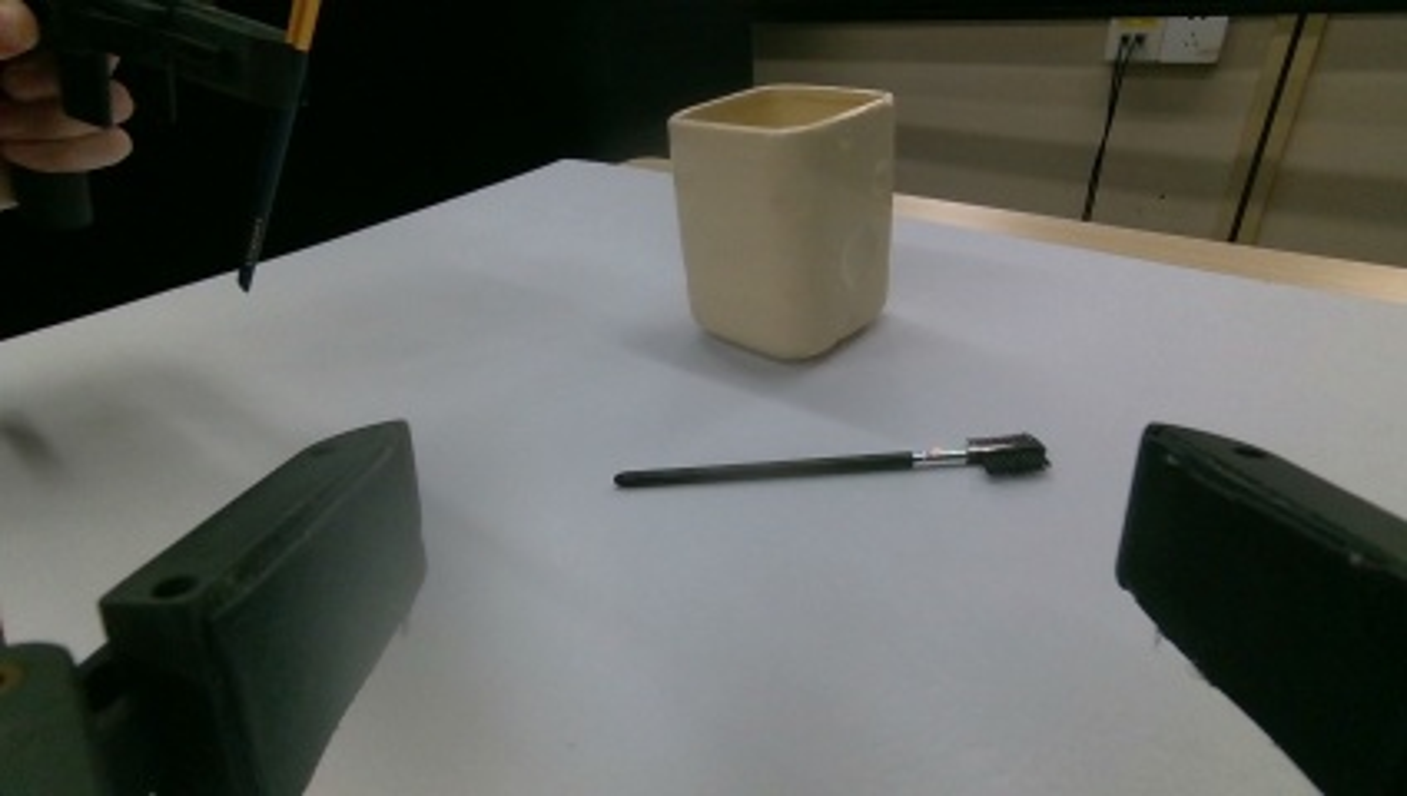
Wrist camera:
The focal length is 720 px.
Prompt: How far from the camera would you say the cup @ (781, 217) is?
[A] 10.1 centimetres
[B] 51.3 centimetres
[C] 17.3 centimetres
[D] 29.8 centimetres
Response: [D]

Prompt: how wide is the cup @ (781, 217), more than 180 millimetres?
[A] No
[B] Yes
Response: [A]

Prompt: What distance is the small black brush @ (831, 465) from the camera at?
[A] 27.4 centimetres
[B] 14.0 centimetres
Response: [A]

